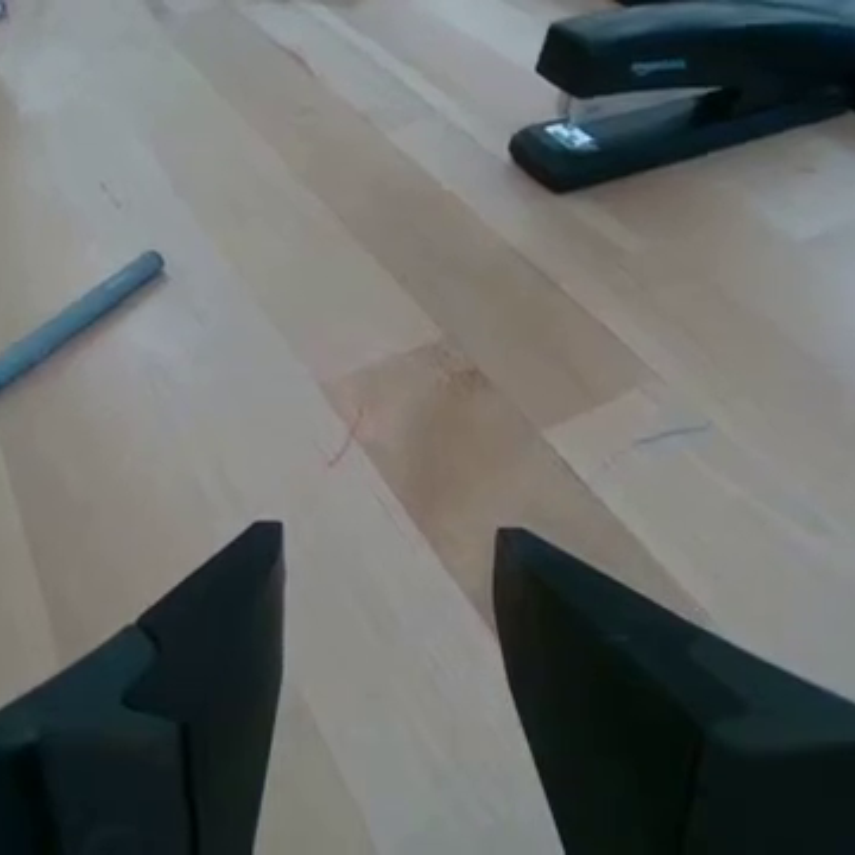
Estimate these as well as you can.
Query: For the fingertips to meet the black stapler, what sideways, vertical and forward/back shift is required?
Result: right 17.3 cm, then up 8.6 cm, then forward 24.5 cm
